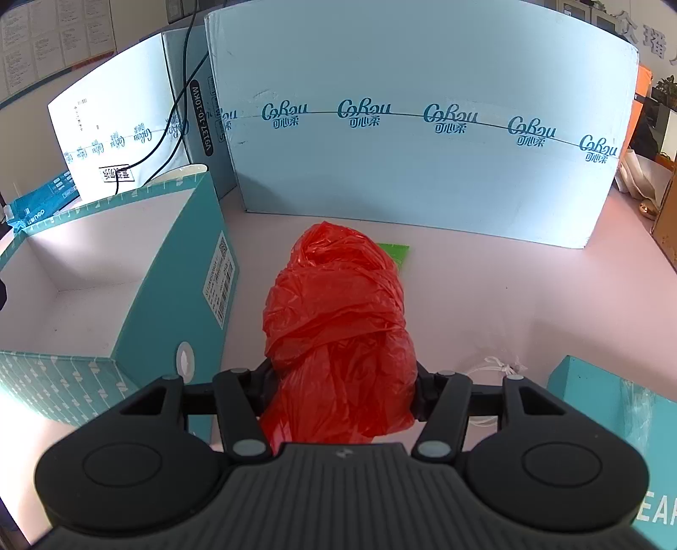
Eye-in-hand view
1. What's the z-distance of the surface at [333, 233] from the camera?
134 millimeters
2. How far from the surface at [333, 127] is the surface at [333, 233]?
216 millimeters
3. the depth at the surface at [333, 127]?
299 millimeters
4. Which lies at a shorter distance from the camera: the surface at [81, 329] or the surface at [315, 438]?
The surface at [315, 438]
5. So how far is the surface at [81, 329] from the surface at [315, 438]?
344 millimeters
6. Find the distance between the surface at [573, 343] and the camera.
230 millimeters
